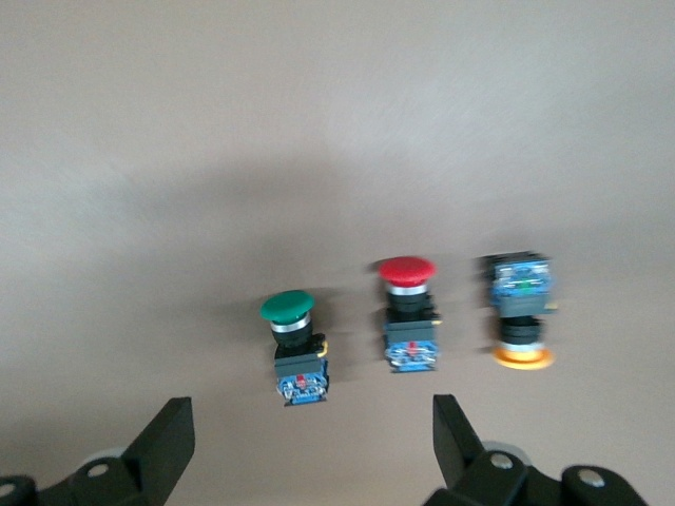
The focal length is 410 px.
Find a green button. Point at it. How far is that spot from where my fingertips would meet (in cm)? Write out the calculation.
Where the fingertips would meet: at (313, 403), depth ≈ 16.4 cm
Green button: at (287, 308), depth ≈ 27.8 cm
Ahead = object depth - fingertip depth = 27.8 - 16.4 = 11.4 cm
Right of the fingertips ≈ -2.5 cm
Down from the fingertips ≈ -2.3 cm
Distance = √(ahead² + right² + down²) = √(11.4² + (-2.5)² + (-2.3)²) = 11.9 cm
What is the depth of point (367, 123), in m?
0.27
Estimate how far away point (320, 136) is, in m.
0.27
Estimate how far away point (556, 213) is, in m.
0.28
